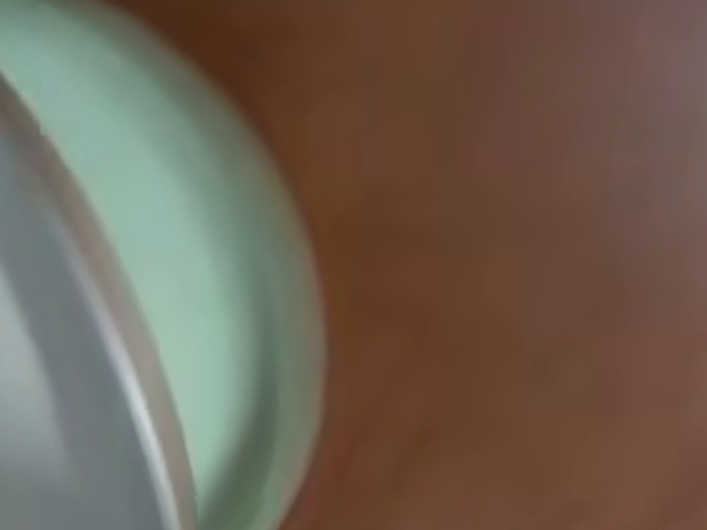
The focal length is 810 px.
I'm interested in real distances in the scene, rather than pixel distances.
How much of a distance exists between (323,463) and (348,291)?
0.048 metres

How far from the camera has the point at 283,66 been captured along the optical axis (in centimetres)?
19.4

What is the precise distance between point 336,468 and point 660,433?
0.260ft

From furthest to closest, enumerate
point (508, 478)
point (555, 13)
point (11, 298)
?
1. point (508, 478)
2. point (555, 13)
3. point (11, 298)

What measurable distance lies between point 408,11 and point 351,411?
98 millimetres

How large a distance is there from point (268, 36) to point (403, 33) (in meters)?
0.031

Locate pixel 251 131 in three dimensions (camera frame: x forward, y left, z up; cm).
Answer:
(19.8, 2.5, 3.2)

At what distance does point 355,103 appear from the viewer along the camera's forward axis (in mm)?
195

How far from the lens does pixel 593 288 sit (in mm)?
205

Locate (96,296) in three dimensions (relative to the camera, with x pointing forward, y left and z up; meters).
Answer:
(0.090, 0.030, -0.004)

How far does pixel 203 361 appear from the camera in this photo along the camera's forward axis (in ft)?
0.715

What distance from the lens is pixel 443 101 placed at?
0.195m

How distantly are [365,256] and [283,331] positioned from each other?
0.029m

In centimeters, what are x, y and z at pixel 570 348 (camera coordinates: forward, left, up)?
(20.8, -5.1, -2.1)

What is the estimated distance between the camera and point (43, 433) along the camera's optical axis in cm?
9.9

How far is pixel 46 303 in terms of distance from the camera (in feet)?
0.300

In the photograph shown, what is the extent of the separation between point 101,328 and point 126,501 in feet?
0.081

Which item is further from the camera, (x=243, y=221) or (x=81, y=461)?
(x=243, y=221)

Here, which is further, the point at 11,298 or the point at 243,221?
the point at 243,221

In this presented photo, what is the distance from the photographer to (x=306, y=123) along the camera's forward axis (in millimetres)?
196

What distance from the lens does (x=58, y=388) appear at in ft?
0.315

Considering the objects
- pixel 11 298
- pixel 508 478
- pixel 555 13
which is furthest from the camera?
pixel 508 478
